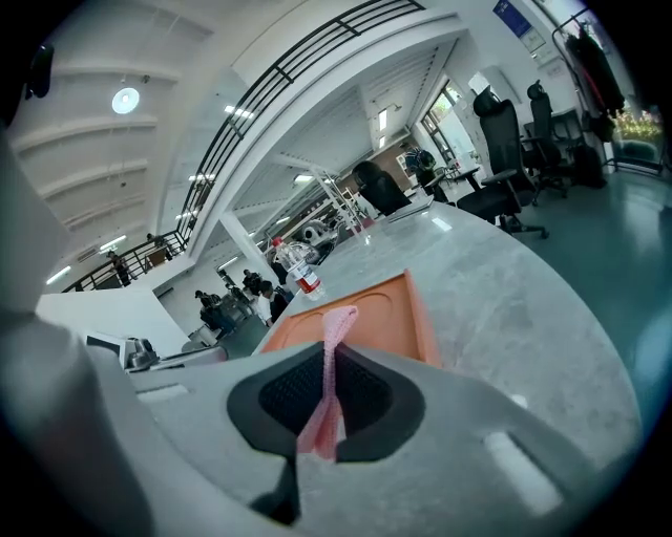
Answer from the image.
Figure out whether the point at column 462, row 284 or the point at column 275, row 186 is nearer the camera.

The point at column 462, row 284.

Let me know the depth of the point at column 210, row 186.

~9.4 feet.

Guess how far the point at column 298, row 357 is from the lens.

~0.3 feet.

Compare the depth of the point at column 296, row 159 and the point at column 269, row 124. Which is farther?

The point at column 296, row 159.

What is the Euclidean distance between the point at column 210, row 186 and the point at column 296, row 159?

~6.8 feet.

